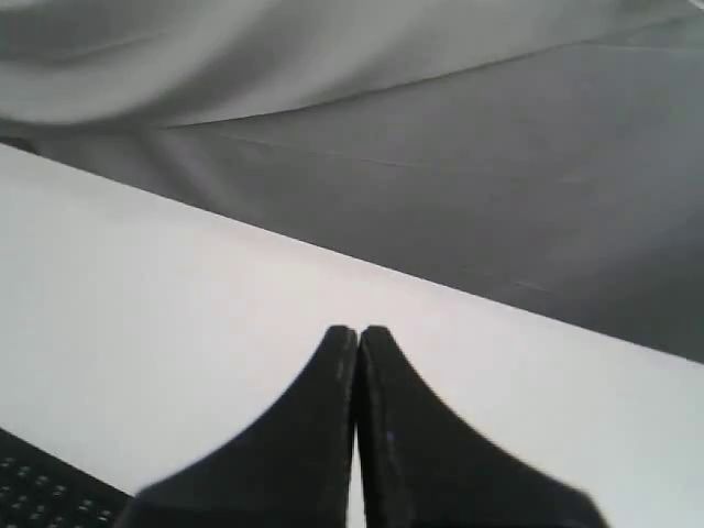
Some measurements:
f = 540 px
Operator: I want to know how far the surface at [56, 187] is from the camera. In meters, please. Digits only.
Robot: 0.76
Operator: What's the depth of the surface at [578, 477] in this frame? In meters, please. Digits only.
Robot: 0.45
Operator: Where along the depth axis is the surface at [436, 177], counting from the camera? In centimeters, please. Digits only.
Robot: 92
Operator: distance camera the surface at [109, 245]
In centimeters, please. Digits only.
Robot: 67
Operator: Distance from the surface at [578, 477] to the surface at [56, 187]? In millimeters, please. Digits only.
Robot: 727
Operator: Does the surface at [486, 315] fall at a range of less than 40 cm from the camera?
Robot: no
